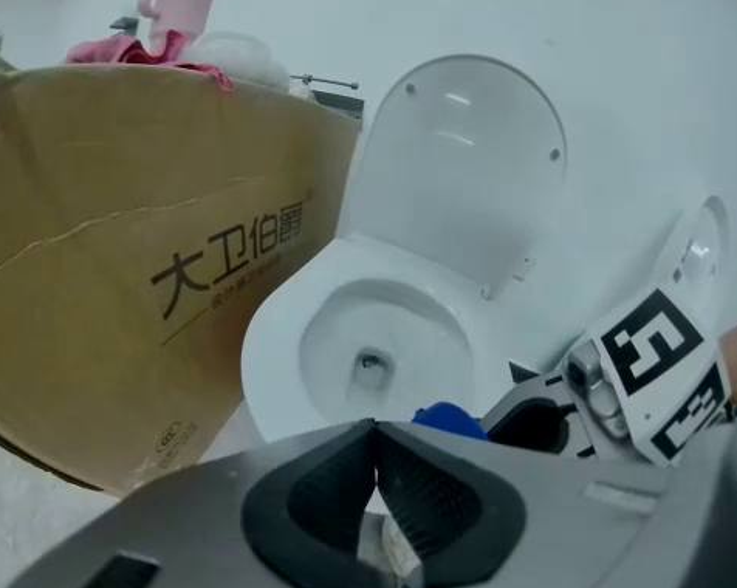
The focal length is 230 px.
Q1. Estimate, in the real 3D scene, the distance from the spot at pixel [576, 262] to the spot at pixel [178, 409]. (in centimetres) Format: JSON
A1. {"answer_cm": 106}

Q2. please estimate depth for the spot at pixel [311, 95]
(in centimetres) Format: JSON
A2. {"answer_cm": 44}

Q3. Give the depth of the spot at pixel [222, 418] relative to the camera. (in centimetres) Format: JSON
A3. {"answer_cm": 44}

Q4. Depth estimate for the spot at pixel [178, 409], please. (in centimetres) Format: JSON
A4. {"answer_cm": 30}

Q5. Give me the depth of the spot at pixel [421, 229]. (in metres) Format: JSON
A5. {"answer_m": 0.45}

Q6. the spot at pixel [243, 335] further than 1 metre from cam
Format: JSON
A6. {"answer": false}

